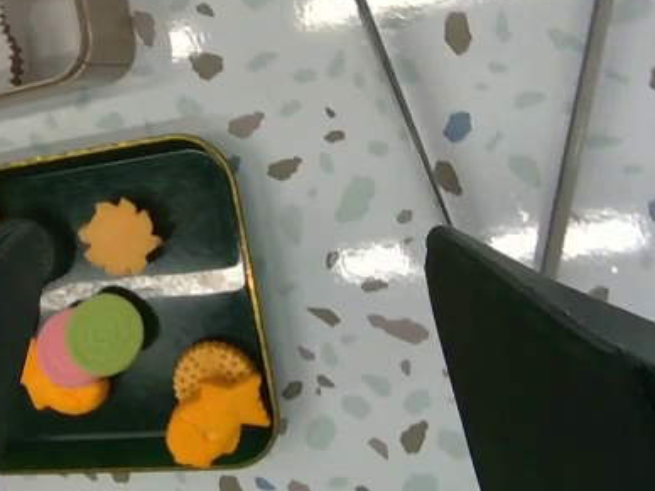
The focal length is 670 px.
Question: Someone sharing the camera's viewpoint is told to glance toward the orange cookie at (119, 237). With 12 o'clock straight ahead, should they glance nearer 3 o'clock or 9 o'clock?
Answer: 9 o'clock.

Question: For a grab at the centre of this view, which way would the grab be too far relative to the orange cookie, right or left?
Answer: Right.

